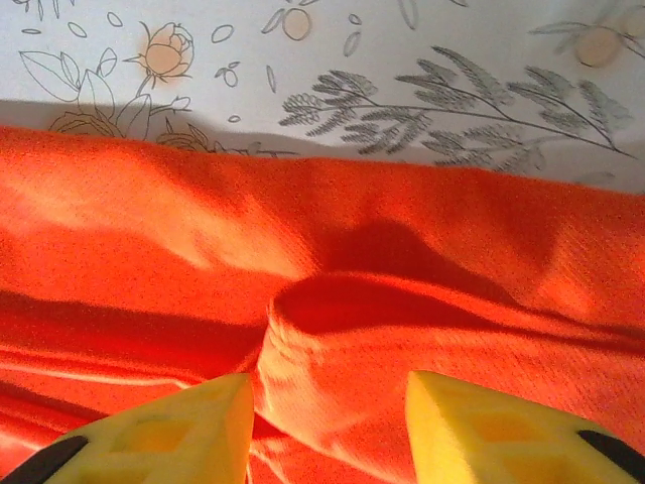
**What depth would a depth sensor at the camera report for point 49,111? [centimetres] Format: JSON**
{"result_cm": 15.0}

**How far off is point 331,292 from whoever took this picture? [centimetres] Format: JSON**
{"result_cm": 12.1}

**depth from camera for point 587,238
[centimetres] Format: JSON**
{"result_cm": 11.0}

**Say which is more distant from the camera: point 496,123 or point 209,320. Format: JSON**
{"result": "point 209,320"}

**Distance of point 355,78 from camera < 20 centimeters? Format: JSON**
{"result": true}

**Work out how far point 606,61 is from the camera's viewpoint. [centimetres] Format: JSON**
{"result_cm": 11.3}

